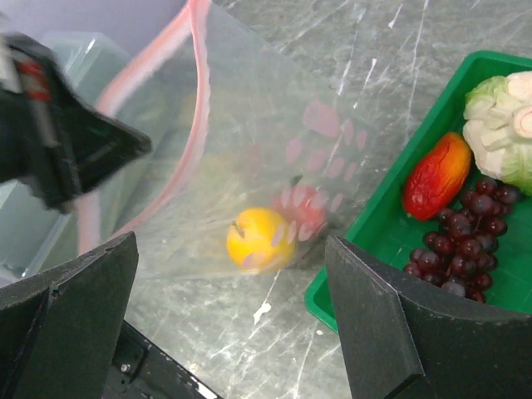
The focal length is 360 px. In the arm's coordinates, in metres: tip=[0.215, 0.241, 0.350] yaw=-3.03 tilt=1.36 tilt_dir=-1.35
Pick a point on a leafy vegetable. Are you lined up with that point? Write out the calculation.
Leafy vegetable: pixel (530, 133)
Going straight down, the gripper lands at: (378, 329)
Gap right in the image ≈ 0.183 m
Gap up in the image ≈ 0.163 m
Image right, in the arm's axes = (cos(yaw), sin(yaw)) = (cos(-3.03), sin(-3.03)) = (-0.994, -0.111)
Image up, in the arm's axes = (-sin(yaw), cos(yaw)) = (0.111, -0.994)
Move = gap right * image right + gap up * image up = 0.183 * (-0.994, -0.111) + 0.163 * (0.111, -0.994) = (-0.164, -0.182) m
New position = tip + move = (0.215, 0.241) + (-0.164, -0.182) = (0.051, 0.059) m
Distance to move = sqrt((-0.164)^2 + (-0.182)^2) = 0.245 m
Lined up (within 0.02 m)? 0.245 >= 0.02, so no
